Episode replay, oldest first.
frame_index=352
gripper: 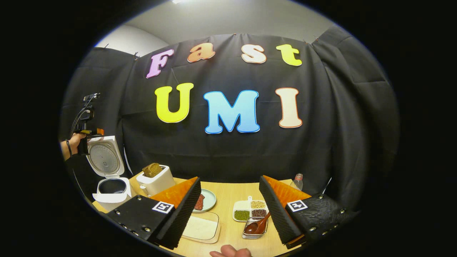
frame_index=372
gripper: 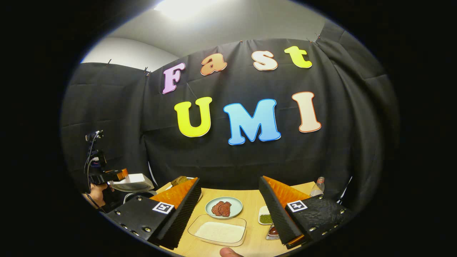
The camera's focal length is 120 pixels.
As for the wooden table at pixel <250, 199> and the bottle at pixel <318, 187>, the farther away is the wooden table.
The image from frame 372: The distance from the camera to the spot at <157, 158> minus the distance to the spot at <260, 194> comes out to 11.9 in.
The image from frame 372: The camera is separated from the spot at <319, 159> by 24.3 in.
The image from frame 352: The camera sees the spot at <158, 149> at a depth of 29.5 in.
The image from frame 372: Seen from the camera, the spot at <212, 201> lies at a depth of 21.5 in.
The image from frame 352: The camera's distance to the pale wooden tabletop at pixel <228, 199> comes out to 19.2 in.
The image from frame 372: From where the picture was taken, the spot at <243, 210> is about 18.0 in away.
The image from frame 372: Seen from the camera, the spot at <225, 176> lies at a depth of 30.9 in.
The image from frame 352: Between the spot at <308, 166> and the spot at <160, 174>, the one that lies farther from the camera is the spot at <308, 166>.
